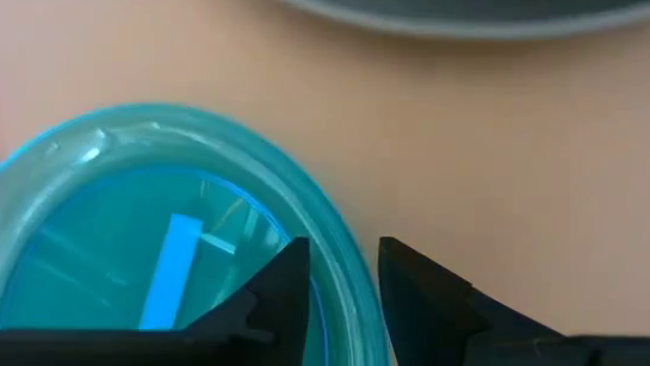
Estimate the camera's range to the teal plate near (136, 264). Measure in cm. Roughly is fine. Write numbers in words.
twelve centimetres
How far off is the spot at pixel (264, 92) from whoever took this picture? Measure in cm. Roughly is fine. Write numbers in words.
thirteen centimetres
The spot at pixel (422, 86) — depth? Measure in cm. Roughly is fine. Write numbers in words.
twelve centimetres
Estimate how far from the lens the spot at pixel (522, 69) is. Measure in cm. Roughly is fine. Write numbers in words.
twelve centimetres
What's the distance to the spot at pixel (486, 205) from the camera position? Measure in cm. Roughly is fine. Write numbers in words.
twelve centimetres
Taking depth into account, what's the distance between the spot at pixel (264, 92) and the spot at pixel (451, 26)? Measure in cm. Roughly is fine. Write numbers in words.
six centimetres
